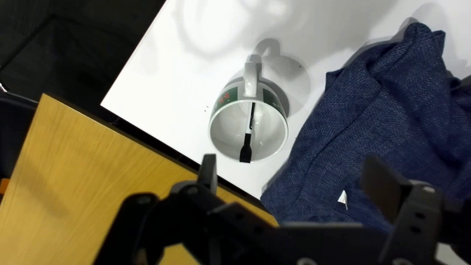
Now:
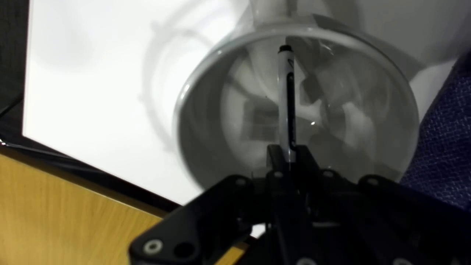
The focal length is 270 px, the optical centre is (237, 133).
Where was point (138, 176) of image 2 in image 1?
[160, 135]
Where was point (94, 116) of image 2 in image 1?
[146, 102]
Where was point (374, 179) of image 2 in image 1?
on the gripper
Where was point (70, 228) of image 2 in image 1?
[107, 160]
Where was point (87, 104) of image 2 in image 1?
[145, 96]
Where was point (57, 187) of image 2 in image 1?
[110, 135]
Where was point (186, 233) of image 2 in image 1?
on the gripper
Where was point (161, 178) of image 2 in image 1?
[172, 138]
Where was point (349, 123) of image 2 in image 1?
[268, 124]
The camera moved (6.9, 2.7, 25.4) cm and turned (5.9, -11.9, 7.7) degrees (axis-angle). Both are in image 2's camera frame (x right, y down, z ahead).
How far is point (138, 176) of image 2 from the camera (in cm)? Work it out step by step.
In image 1: (160, 135)
Lens distortion: small
Without the rotation = (160, 135) rotated by (-5.9, 11.9, -7.7) degrees = (220, 169)
Shift in x = 220 - 138 = 82 px
Pixels from centre = 220 - 237 = -17 px
Depth = (focal length * move right - pixels from centre * move ahead) / shift = (270 * 6.9 - (-17) * 25.4) / 82 = (1863 - (-431.8)) / 82 = 2294.8 / 82 = 28.0 cm
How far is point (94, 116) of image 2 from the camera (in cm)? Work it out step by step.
In image 1: (146, 102)
Lens distortion: small
Without the rotation = (146, 102) rotated by (-5.9, 11.9, -7.7) degrees = (204, 139)
Shift in x = 204 - 94 = 110 px
Pixels from centre = 204 - 237 = -33 px
Depth = (focal length * move right - pixels from centre * move ahead) / shift = (270 * 6.9 - (-33) * 25.4) / 110 = (1863 - (-838.2)) / 110 = 2701.2 / 110 = 24.6 cm
